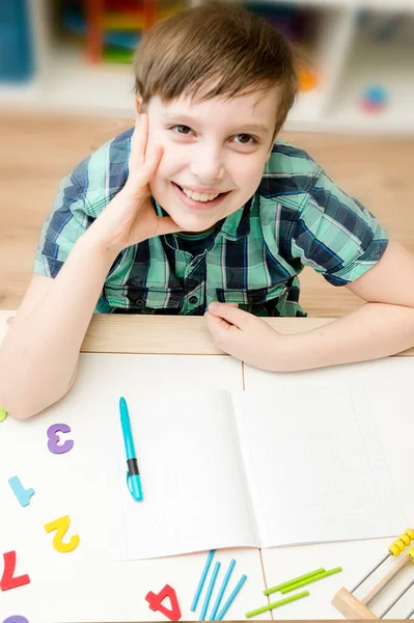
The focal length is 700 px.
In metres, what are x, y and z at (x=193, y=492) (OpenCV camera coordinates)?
(-0.01, 0.18, 0.70)

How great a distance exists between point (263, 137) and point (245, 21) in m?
0.13

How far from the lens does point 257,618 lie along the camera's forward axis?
0.64 metres

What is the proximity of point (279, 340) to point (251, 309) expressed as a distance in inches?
7.9

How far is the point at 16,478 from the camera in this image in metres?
0.70

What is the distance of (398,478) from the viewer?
0.76m

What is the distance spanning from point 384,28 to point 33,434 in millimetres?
2231

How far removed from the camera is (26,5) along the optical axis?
2221 millimetres

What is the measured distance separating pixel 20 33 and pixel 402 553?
2106mm

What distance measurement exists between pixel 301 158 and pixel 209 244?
0.16 m

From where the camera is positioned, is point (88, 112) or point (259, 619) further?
point (88, 112)

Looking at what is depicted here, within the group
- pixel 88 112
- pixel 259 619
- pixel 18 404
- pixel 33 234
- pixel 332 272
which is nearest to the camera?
pixel 259 619

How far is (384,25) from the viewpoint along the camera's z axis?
2477 mm

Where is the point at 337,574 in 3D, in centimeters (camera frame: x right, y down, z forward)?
(13, 25, 67)

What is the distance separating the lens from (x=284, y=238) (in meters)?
0.92

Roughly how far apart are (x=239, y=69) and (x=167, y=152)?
12 centimetres

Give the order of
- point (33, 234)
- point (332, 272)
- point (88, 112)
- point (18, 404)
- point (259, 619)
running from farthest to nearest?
point (88, 112)
point (33, 234)
point (332, 272)
point (18, 404)
point (259, 619)

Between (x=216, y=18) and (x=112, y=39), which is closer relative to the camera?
(x=216, y=18)

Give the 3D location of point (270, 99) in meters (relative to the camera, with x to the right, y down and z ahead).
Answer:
(0.07, -0.22, 0.73)

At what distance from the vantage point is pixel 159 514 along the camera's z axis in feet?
2.26

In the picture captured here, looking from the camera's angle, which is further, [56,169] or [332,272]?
[56,169]

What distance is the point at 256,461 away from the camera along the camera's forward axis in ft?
2.47

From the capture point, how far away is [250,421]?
0.79 m
